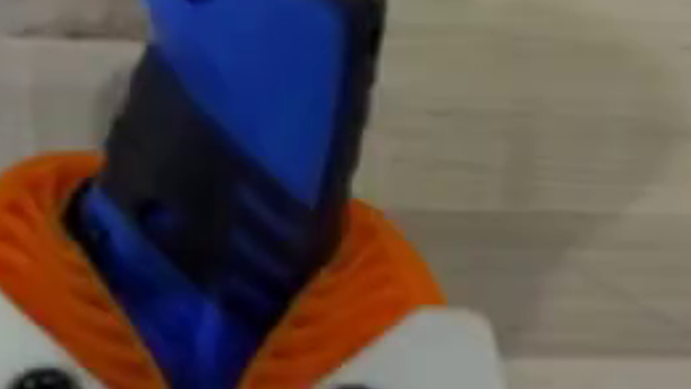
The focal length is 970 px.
The distance from the camera to the spot at [250, 207] comes out to 0.154 m.
The distance from the camera to the spot at [599, 130] is 0.295 m.
Comparing the spot at [48, 101] and the spot at [559, 199], the smaller distance from the camera belongs to the spot at [48, 101].
